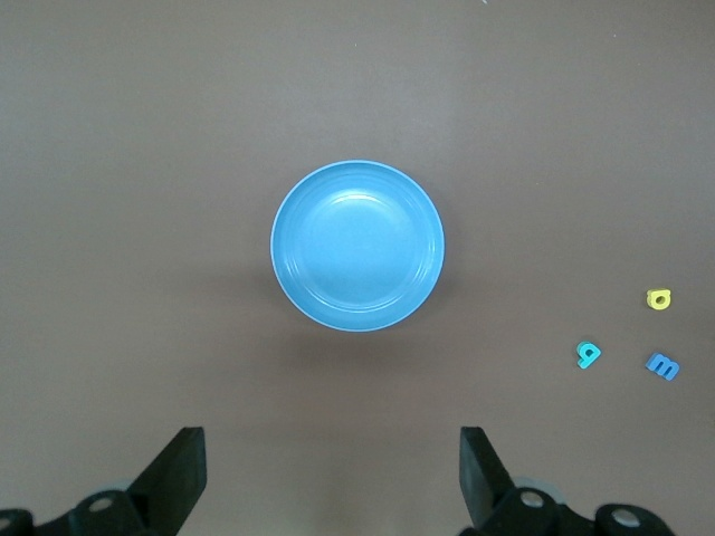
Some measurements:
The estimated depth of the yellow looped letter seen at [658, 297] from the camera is 528 millimeters.
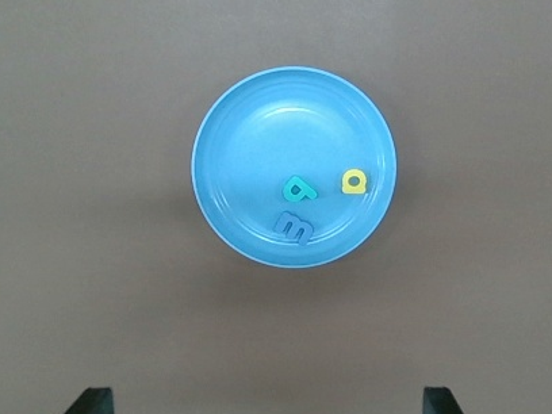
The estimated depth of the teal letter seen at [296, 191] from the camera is 531 millimeters.
